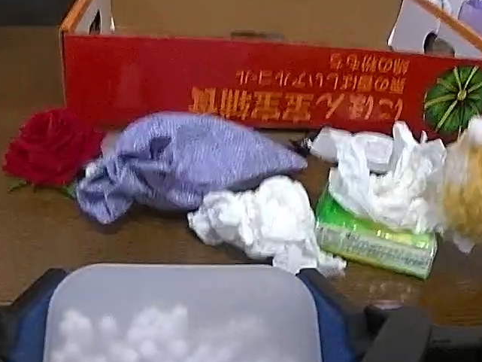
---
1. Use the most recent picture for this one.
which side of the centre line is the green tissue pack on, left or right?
Right
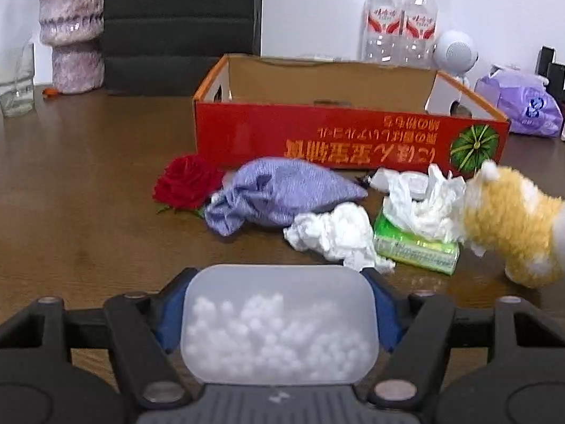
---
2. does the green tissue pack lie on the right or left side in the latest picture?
Right
